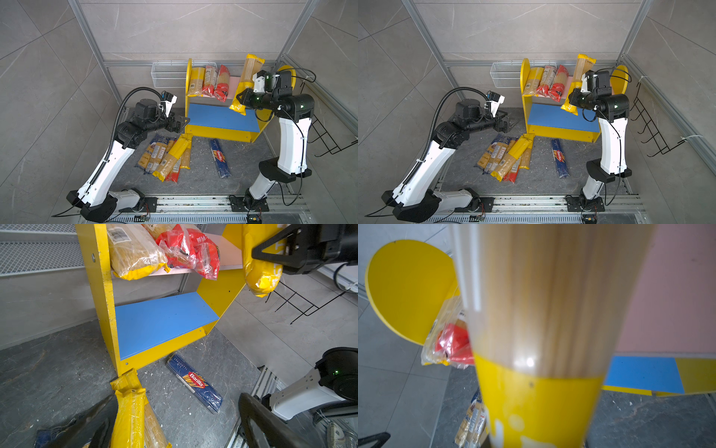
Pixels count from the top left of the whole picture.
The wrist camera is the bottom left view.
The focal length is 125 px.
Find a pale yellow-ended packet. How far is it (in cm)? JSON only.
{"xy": [134, 253], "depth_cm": 16.0}
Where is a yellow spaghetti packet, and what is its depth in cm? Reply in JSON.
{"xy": [129, 418], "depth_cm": 34.9}
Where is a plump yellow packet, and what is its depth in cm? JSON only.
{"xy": [259, 275], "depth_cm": 23.0}
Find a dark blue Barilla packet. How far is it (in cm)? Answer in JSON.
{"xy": [196, 383], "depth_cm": 50.5}
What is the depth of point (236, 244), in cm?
47.7
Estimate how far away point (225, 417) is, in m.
0.504
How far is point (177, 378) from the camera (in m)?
0.535
